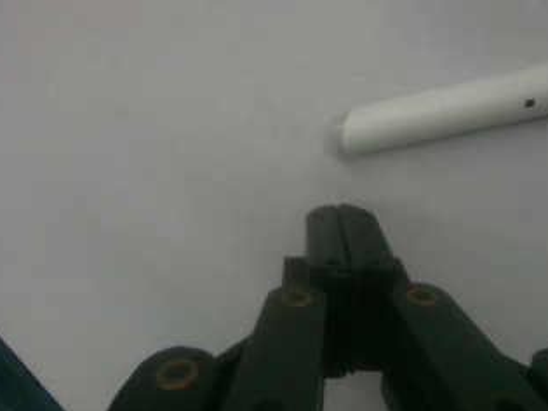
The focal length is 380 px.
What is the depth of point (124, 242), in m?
0.135
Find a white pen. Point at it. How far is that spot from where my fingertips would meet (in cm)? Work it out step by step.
Where the fingertips would meet: pixel (332, 231), depth ≈ 11.2 cm
White pen: pixel (498, 96), depth ≈ 9.6 cm
Ahead = object depth - fingertip depth = 9.6 - 11.2 = -1.6 cm
Right of the fingertips ≈ 4.1 cm
Down from the fingertips ≈ -3.5 cm
Total distance = √(ahead² + right² + down²) = √((-1.6)² + 4.1² + (-3.5)²) = 5.6 cm
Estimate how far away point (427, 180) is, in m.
0.114
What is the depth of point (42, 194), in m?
0.142
